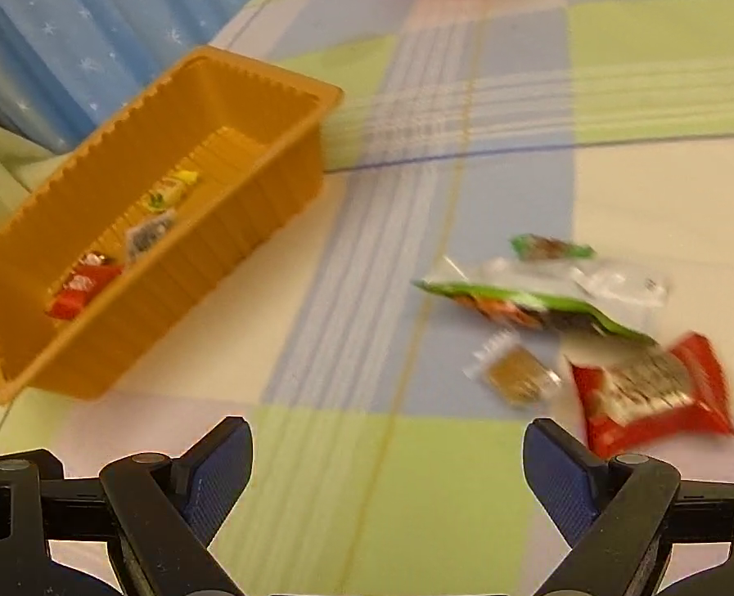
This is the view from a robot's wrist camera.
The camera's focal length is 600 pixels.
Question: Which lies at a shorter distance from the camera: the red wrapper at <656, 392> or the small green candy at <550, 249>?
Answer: The red wrapper is nearer.

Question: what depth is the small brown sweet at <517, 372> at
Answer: I'd say 0.255 meters.

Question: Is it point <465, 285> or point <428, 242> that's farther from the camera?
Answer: Looks like point <428, 242>.

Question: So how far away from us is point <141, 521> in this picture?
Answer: It's 0.075 meters away.

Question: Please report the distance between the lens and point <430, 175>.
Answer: Roughly 0.373 meters from the viewpoint.

